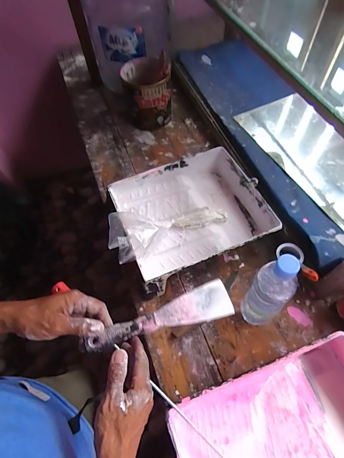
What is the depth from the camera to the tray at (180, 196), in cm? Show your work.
Edge pixels: (138, 266), (274, 211)
Real size parallel to the image plane ≈ 37.7 cm
Size in pixels = √((274 − 138)² + (266 − 211)²) = 147 px
Focal length ≈ 270 px
Distance = focal length × real size ÷ size in pixels = 270 × 37.7 ÷ 147 = 69.2 cm
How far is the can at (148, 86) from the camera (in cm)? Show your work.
Edge pixels: (146, 56), (146, 130)
Real size parallel to the image plane ≈ 23.9 cm
Size in pixels = 130 − 56 = 74 px
Distance = focal length × real size ÷ size in pixels = 270 × 23.9 ÷ 74 = 87.2 cm
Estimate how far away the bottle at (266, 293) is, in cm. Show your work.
Edge pixels: (297, 258), (244, 320)
Real size parallel to the image plane ≈ 14.9 cm
Size in pixels = √((297 − 244)² + (320 − 258)²) = 82 px
Distance = focal length × real size ÷ size in pixels = 270 × 14.9 ÷ 82 = 49.1 cm
